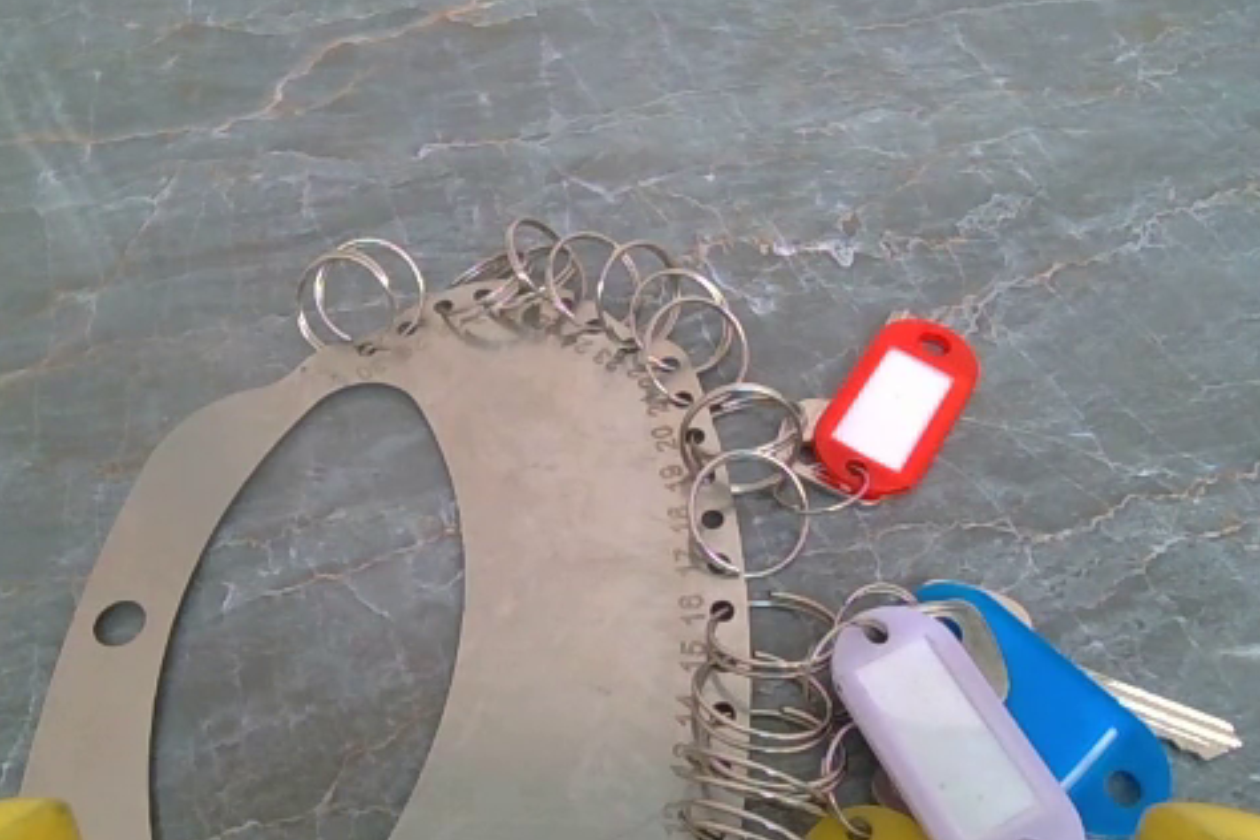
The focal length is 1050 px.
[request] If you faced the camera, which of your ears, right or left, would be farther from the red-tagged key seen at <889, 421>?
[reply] right
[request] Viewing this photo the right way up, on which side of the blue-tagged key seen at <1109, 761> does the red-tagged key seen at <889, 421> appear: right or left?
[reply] left
